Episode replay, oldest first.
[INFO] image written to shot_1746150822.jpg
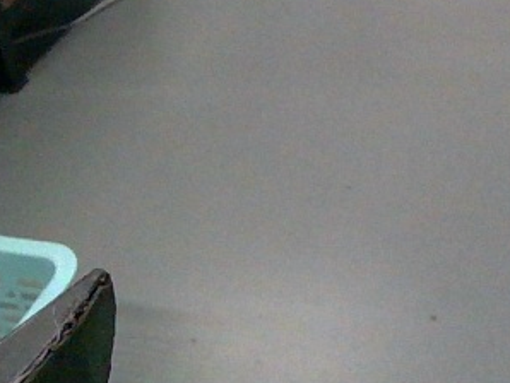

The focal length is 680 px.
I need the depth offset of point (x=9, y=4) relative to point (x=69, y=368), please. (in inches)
Around 47.1 inches.
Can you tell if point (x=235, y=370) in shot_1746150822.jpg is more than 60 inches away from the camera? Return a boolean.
False
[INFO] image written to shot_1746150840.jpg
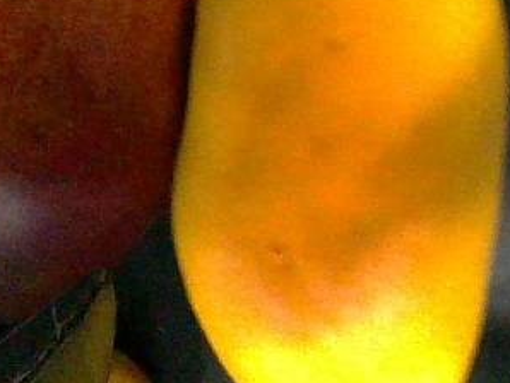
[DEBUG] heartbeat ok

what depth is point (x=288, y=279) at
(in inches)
Around 4.4 inches.
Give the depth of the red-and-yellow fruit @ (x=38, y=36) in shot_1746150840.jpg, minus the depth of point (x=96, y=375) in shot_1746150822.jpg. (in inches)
1.1 inches.
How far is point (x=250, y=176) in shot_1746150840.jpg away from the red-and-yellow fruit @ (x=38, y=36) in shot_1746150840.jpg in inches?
Around 1.8 inches.
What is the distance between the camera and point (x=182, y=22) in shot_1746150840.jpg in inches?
Around 5.0 inches.
